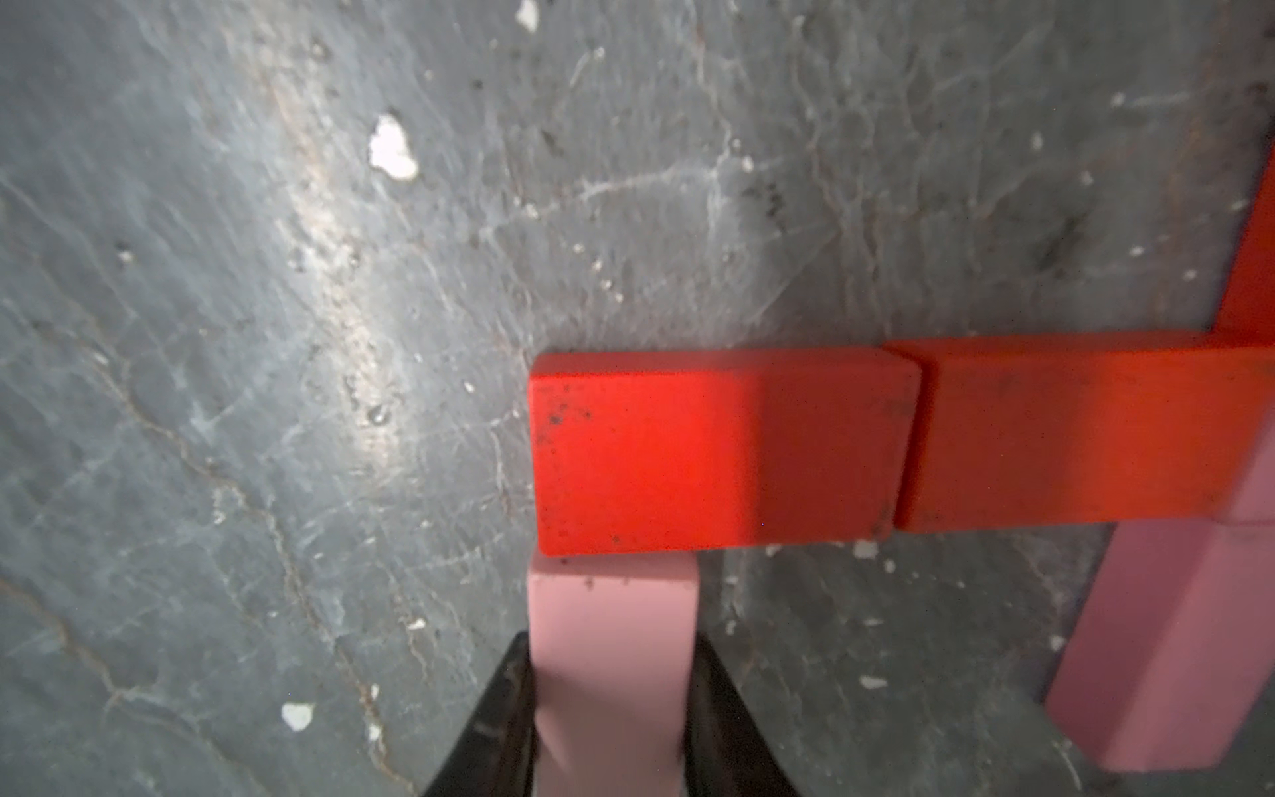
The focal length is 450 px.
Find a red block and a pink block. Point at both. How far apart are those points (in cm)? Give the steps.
Red block: pixel (692, 449), depth: about 7.1 cm
Pink block: pixel (608, 607), depth: about 7.8 cm
Gap across the image: about 3.0 cm
Depth gap = 7.8 - 7.1 = 0.7 cm
Total distance = sqrt(gap across the image^2 + depth gap^2) = sqrt(3.0^2 + 0.7^2) = 3.1 cm
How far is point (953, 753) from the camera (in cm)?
11.8
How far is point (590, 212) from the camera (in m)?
0.073
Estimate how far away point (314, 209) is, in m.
0.071
